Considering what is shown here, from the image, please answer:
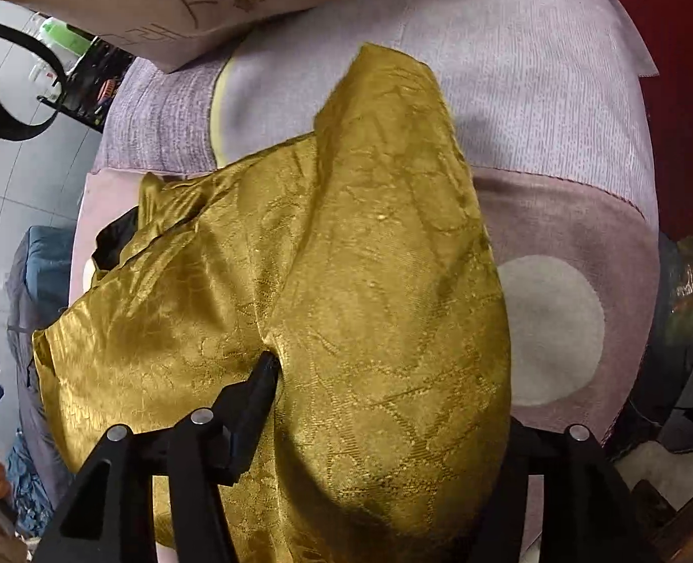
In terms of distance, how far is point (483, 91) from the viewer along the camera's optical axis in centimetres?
11.2

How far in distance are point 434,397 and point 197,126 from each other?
0.225m

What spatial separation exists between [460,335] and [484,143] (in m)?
0.097

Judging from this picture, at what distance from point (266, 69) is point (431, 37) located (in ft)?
0.322

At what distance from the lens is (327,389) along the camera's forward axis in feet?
0.246

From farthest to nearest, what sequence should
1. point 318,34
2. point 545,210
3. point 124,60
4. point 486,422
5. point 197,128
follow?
point 124,60, point 197,128, point 318,34, point 545,210, point 486,422

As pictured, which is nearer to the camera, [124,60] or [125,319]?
[125,319]

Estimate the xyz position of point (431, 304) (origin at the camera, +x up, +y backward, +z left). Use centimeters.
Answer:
(-0.5, -6.6, -1.9)

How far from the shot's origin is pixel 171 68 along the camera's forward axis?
0.205 m

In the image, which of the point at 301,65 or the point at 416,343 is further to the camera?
the point at 301,65

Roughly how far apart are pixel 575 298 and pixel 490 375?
0.075 meters

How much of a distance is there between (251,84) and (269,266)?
0.405 ft

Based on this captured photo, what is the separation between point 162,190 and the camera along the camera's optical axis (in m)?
0.191

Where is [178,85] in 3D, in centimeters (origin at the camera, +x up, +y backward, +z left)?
(17.2, -19.9, 14.8)

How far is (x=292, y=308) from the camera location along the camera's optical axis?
3.48 inches

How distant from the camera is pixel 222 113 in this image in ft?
0.557

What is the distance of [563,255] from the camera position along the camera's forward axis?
10.5 cm

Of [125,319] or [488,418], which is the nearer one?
[488,418]

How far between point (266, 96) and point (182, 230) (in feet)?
0.297

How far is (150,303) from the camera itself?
142mm

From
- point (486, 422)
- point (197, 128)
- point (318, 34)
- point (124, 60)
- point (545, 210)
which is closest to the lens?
point (486, 422)

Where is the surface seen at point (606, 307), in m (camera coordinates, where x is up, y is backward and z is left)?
(-0.012, -0.096, -0.112)

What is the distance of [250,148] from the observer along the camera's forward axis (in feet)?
0.541
